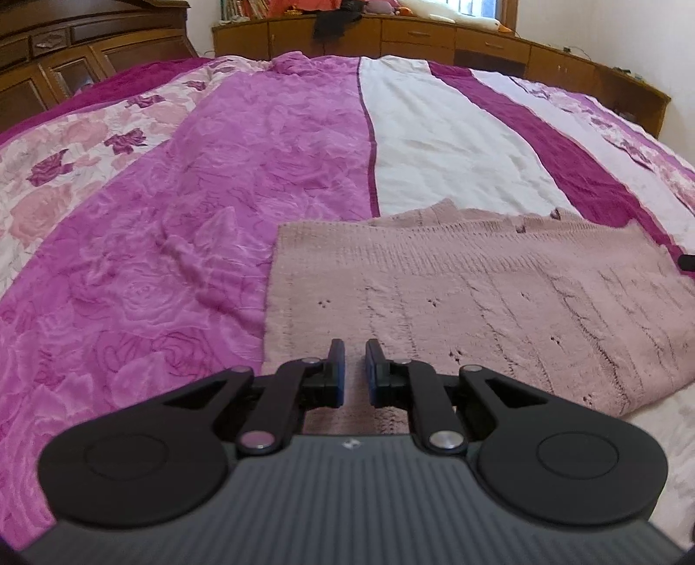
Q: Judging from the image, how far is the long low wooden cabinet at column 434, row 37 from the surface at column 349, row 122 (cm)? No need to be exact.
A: roughly 196 cm
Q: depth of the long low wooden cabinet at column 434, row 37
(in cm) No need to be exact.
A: roughly 180 cm
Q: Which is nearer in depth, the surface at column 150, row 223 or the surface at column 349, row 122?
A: the surface at column 150, row 223
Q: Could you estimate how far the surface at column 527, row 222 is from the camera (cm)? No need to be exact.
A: roughly 32 cm
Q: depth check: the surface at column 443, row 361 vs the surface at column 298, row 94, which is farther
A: the surface at column 298, row 94
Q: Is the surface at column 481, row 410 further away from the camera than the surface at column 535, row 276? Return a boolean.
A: false
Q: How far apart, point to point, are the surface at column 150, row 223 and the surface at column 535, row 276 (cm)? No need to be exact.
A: roughly 39 cm
